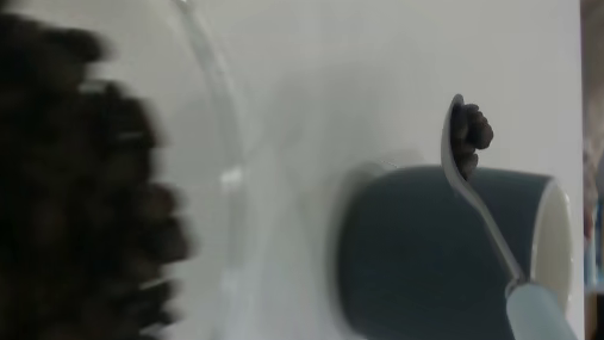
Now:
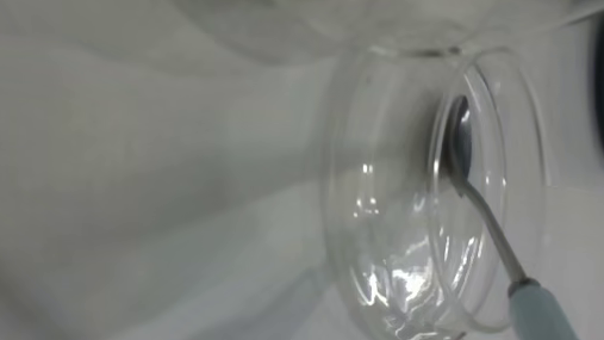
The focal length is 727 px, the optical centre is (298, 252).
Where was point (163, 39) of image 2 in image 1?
out of view
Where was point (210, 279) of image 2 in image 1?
out of view
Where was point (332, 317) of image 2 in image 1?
out of view
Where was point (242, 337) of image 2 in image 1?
out of view
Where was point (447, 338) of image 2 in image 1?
out of view
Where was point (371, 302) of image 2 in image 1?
out of view
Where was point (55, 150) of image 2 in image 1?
out of view
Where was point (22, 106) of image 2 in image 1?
out of view
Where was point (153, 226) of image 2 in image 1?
out of view
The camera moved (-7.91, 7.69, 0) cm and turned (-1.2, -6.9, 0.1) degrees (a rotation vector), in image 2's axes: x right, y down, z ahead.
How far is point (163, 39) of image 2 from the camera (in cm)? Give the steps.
Match in image 1: out of view, so can't triangulate
Depth ~ 13.7 cm
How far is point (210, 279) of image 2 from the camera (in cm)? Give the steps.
Match in image 1: out of view, so can't triangulate
Depth ~ 14.9 cm
